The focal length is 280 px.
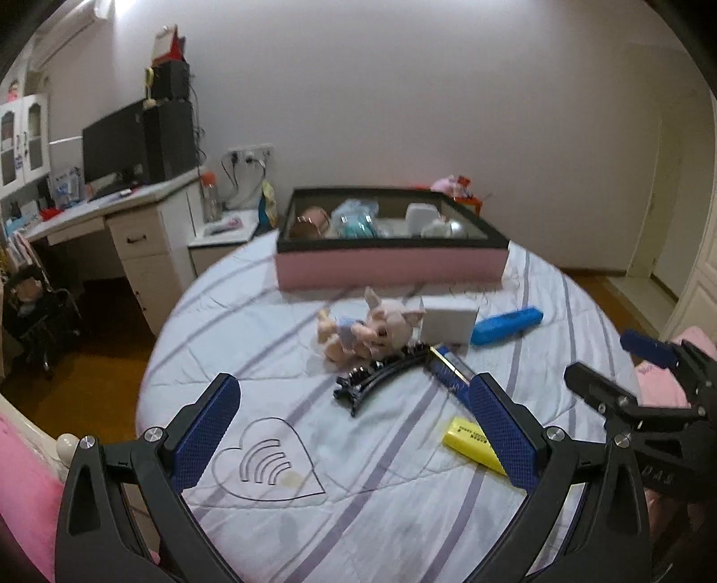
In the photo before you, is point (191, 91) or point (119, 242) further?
point (191, 91)

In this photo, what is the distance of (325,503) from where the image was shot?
12.3cm

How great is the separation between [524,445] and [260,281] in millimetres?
299

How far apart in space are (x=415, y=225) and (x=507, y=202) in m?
1.491

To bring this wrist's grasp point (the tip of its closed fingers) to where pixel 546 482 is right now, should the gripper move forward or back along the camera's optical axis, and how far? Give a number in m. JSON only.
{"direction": "back", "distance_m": 0.088}

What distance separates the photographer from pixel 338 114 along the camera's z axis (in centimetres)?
114.1

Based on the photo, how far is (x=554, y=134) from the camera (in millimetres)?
1199

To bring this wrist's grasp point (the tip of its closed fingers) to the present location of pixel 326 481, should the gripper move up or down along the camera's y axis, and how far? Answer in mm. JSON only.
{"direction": "down", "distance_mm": 74}

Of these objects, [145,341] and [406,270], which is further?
[145,341]

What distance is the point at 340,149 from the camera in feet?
4.093

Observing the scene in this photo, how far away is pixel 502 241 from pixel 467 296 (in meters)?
0.085

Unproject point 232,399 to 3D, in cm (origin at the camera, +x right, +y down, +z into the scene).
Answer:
(-4.7, 4.2, 9.7)

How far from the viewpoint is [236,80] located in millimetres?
965

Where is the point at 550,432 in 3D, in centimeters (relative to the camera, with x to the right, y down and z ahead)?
(6.1, 4.2, 6.0)

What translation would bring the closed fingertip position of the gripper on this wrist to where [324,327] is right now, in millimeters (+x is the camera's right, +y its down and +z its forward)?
(-20, -11, 74)

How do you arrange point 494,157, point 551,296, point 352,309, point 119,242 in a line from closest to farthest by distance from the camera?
point 352,309
point 551,296
point 119,242
point 494,157

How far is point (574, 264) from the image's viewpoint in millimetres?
1793

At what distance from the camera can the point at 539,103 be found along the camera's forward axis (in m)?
1.087

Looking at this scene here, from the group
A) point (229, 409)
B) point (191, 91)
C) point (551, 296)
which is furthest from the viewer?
point (191, 91)

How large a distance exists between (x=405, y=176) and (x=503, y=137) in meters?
0.668

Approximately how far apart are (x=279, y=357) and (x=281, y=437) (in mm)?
73

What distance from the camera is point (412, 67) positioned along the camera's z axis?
1.010 metres

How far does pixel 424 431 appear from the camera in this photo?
0.164 m

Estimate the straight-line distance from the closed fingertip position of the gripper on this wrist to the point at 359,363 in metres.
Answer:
0.089

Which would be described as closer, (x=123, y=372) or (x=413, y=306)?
(x=413, y=306)

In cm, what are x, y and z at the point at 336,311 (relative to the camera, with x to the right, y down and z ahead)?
(-1.5, 1.6, 26.8)

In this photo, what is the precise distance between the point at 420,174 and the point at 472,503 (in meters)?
1.489
